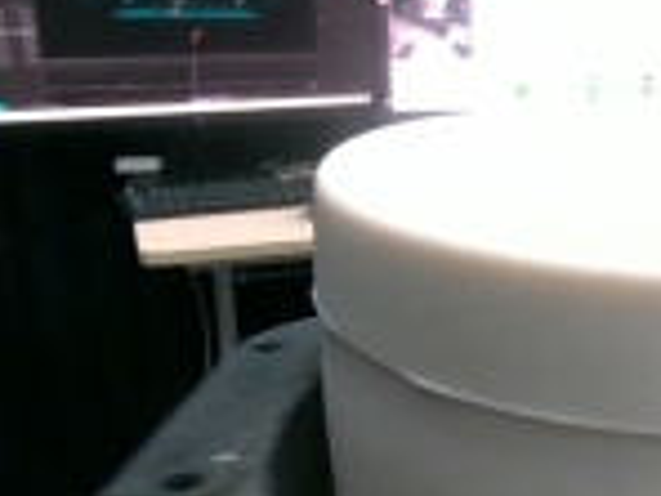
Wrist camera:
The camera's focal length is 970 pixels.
how far away is point (x=430, y=270) from the camera in this shot
I need it in cm. No need to be exact. Answer: 6 centimeters
How far is point (x=600, y=64) from where the picture was taken in cm? No need to be exact. Answer: 204 centimeters
How far apart, point to point, are point (x=439, y=82) and point (x=466, y=252) in cm? No need to be exact. Answer: 203 centimeters
Guess how far point (x=529, y=46) is from the lens. I need it in cm. No need to be exact. Answer: 203 centimeters
What's the depth to point (x=511, y=2) in cm? No need to be exact. Answer: 201 centimeters
In this picture, how far from the camera is point (x=261, y=364) in cm? No need to be exact. Answer: 10 centimeters
